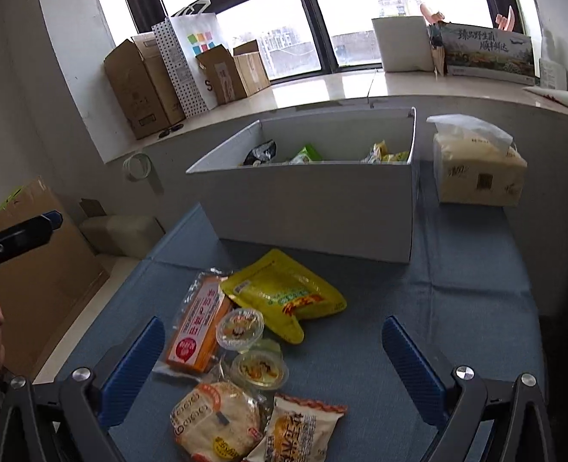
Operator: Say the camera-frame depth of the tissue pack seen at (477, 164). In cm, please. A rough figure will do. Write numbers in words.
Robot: Twenty-seven centimetres.
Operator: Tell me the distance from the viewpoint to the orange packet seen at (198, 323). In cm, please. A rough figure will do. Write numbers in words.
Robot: Twenty-six centimetres.
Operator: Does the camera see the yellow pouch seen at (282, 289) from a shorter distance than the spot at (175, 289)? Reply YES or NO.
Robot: YES.
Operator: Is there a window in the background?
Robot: Yes, there is.
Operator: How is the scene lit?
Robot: Daylight comes in through the windows at the back, leaving the foreground somewhat dim.
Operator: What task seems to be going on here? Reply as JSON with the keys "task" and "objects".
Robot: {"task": "moving packaged items between the table and an open box", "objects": "packets and small round containers"}
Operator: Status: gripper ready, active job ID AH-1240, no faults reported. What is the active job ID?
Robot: The active job ID is AH-1240.
